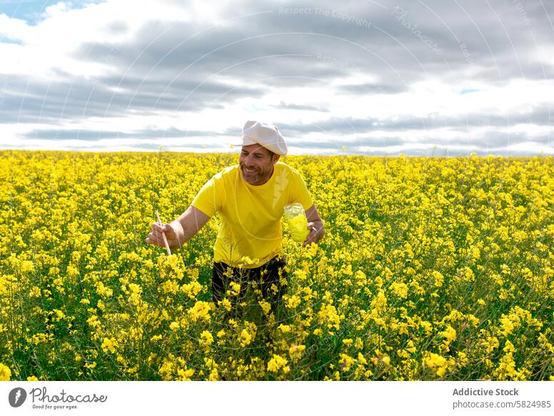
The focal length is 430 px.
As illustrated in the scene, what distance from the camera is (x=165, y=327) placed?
2.95 metres

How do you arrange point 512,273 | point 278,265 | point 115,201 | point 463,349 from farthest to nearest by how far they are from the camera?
point 115,201, point 512,273, point 278,265, point 463,349

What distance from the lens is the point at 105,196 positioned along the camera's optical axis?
31.7 feet

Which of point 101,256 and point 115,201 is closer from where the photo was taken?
point 101,256

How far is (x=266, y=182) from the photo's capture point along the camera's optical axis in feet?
11.9

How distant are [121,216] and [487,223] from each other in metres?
5.72

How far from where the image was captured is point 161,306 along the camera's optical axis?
103 inches

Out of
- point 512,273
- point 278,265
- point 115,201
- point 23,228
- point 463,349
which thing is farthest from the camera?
point 115,201

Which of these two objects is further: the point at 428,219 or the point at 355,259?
the point at 428,219

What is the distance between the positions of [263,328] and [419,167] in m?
10.8

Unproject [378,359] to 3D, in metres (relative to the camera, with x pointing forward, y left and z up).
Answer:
(2.54, -0.59, -0.89)

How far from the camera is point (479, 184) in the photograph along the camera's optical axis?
10678mm

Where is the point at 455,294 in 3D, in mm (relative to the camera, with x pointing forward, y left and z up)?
(3970, -1639, -792)

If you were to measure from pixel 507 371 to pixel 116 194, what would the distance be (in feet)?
24.1

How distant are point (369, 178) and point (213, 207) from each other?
685 centimetres

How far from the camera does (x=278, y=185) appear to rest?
12.0ft

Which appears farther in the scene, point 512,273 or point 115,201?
point 115,201

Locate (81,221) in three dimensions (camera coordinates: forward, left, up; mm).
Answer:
(6578, 2960, -200)

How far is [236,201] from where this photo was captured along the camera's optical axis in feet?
11.9

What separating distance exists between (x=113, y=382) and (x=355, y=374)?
4.58 ft

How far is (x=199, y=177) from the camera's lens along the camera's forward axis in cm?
873

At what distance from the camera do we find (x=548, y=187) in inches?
387

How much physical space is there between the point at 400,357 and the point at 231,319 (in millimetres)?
1441
